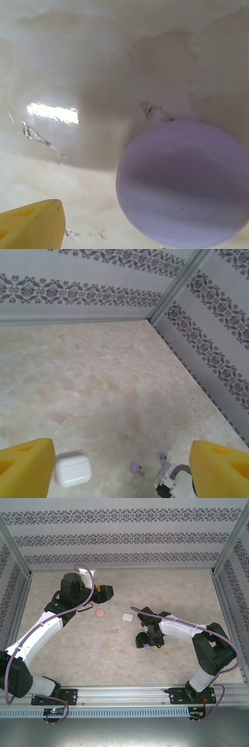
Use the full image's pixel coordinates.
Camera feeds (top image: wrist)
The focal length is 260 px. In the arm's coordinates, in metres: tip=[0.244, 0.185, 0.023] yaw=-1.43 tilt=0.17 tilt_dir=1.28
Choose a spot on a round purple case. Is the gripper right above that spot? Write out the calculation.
Round purple case: pixel (186, 184)
Going straight down, the gripper lands at: (159, 212)
Offset right in the picture ≈ 0.009 m
Offset up in the picture ≈ 0.016 m
Picture right, in the arm's axes = (cos(yaw), sin(yaw)) = (cos(-1.43), sin(-1.43)) = (0.140, -0.990)
Picture up, in the arm's axes = (-sin(yaw), cos(yaw)) = (0.990, 0.140)
Move = offset right × picture right + offset up × picture up = 0.009 × (0.140, -0.990) + 0.016 × (0.990, 0.140) = (0.017, -0.007) m
Target = tip + move = (0.244, 0.185) + (0.017, -0.007) = (0.261, 0.178) m
Distance to move = √(0.017² + (-0.007)²) = 0.018 m
Lined up (within 0.02 m)? 0.018 < 0.02, so yes
